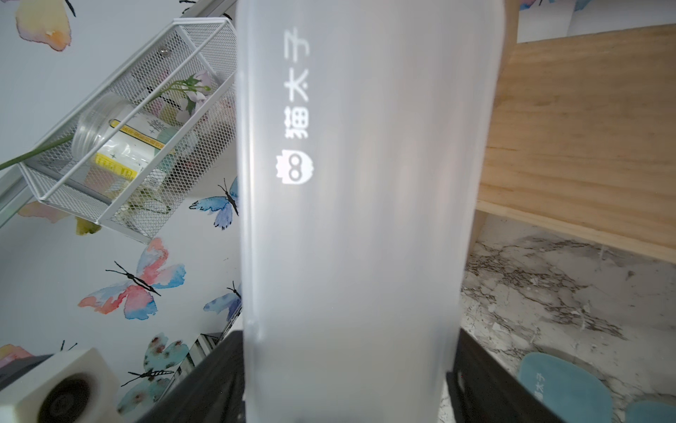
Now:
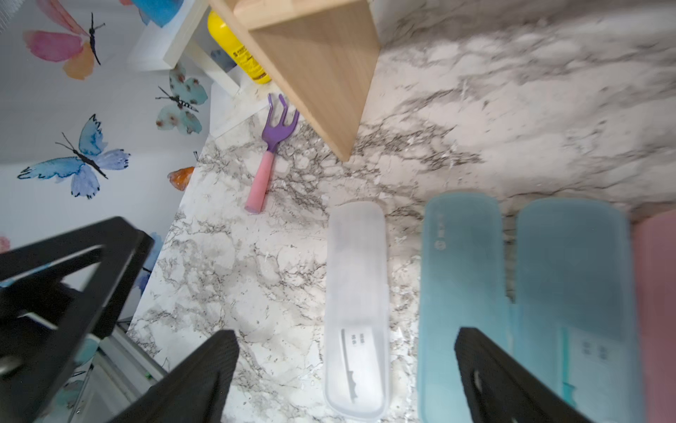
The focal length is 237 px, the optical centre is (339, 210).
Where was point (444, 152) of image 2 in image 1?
[575, 308]
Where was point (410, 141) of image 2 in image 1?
[533, 281]
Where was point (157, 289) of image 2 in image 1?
[249, 321]
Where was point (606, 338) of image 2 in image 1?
out of view
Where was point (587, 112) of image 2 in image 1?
out of view
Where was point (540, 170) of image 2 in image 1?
out of view
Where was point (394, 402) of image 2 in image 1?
out of view
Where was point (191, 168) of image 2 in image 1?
hidden
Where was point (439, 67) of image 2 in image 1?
hidden
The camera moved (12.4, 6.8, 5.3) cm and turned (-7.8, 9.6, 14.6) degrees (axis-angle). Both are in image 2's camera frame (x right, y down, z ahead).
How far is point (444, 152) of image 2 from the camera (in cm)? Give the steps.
Same point in image 1: (575, 308)
Lens distortion: small
Corrected for the turn = (575, 308) rotated by (7.8, -9.6, -14.6) degrees = (512, 215)
Shift in x = 512 - 444 = 68 px
Pixels from centre = 512 - 339 = 173 px
Depth = (focal length · move right - pixels from centre · move ahead) / shift = (237 · 12.4 - 173 · 5.3) / 68 = (2938.8 - 916.9) / 68 = 2021.9 / 68 = 29.7 cm
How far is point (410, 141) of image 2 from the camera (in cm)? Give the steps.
Same point in image 1: (533, 281)
Lens distortion: small
Corrected for the turn = (533, 281) rotated by (7.8, -9.6, -14.6) degrees = (478, 202)
Shift in x = 478 - 410 = 68 px
Pixels from centre = 478 - 339 = 139 px
Depth = (focal length · move right - pixels from centre · move ahead) / shift = (237 · 12.4 - 139 · 5.3) / 68 = (2938.8 - 736.7) / 68 = 2202.1 / 68 = 32.4 cm
